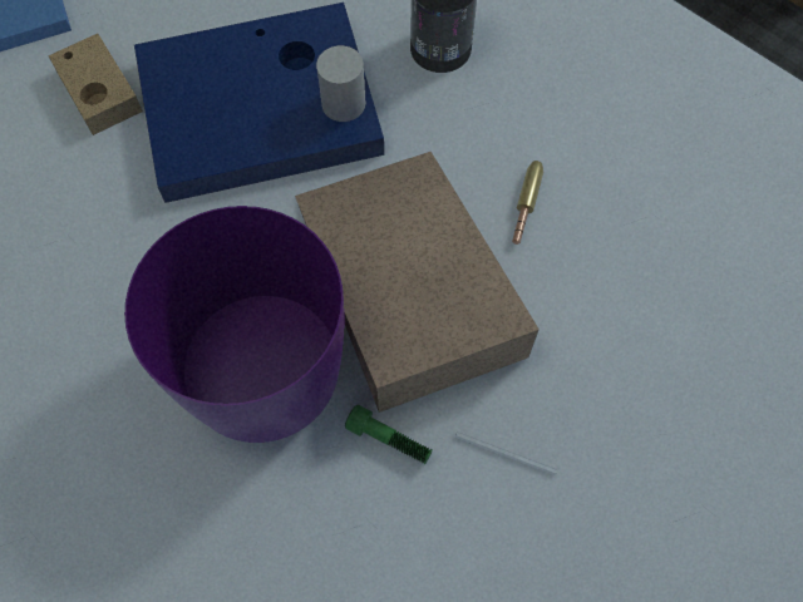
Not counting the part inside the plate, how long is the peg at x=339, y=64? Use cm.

4.7

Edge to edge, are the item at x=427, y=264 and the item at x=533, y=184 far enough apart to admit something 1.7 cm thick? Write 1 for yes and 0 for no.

1

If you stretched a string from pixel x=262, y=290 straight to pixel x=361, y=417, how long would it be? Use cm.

12.2

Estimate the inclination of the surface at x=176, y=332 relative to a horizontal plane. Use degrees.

84

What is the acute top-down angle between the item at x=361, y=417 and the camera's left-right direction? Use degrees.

28

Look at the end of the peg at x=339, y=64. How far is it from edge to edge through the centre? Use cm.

3.4

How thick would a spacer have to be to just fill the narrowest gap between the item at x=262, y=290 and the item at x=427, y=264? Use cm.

0.7

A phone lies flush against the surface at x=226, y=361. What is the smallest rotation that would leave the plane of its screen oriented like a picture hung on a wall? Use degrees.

90

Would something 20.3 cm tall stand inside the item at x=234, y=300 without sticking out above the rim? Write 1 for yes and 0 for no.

0

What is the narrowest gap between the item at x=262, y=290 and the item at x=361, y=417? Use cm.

1.8

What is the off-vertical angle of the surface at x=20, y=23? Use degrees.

90

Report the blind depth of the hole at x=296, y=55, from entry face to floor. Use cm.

2.0

